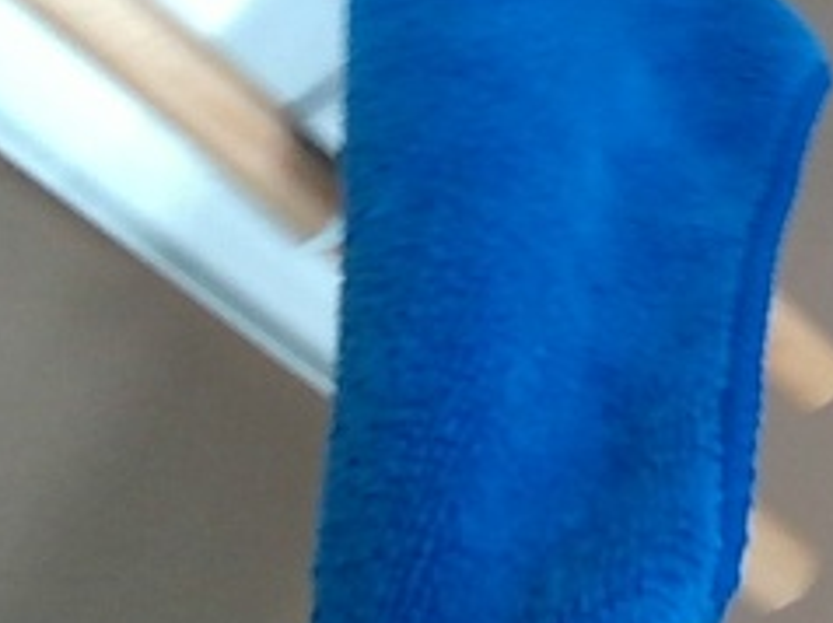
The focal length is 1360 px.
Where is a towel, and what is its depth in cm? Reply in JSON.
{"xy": [582, 92], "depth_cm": 17.6}
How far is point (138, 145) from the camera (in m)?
0.335
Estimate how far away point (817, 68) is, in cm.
19.9
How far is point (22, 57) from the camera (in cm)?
32.4
